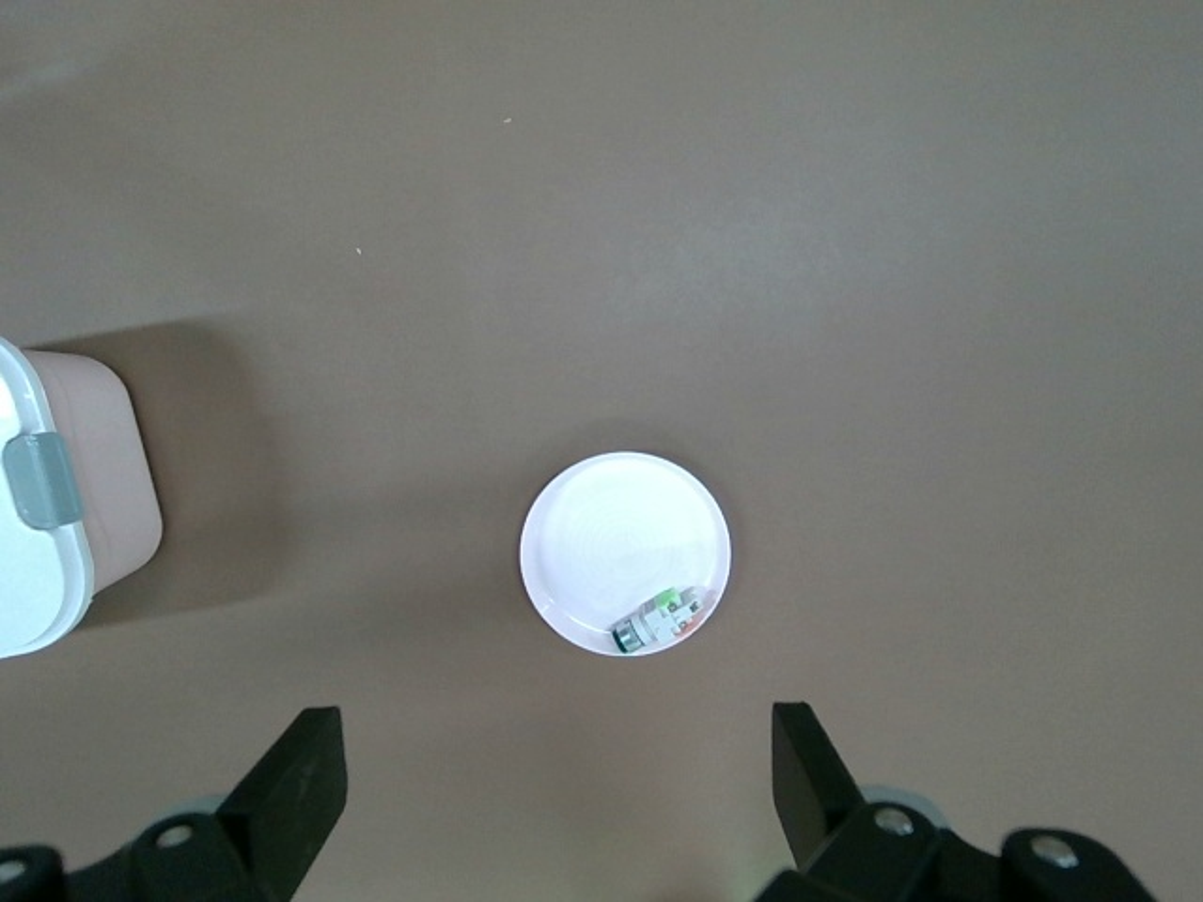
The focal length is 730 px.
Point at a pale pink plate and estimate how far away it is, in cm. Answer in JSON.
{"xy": [602, 536], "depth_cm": 65.0}
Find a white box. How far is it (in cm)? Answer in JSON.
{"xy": [38, 602], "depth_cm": 50.3}
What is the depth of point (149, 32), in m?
0.598
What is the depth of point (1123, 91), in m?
0.593
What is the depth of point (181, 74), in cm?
60.2
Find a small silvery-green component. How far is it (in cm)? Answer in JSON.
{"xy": [662, 617], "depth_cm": 63.0}
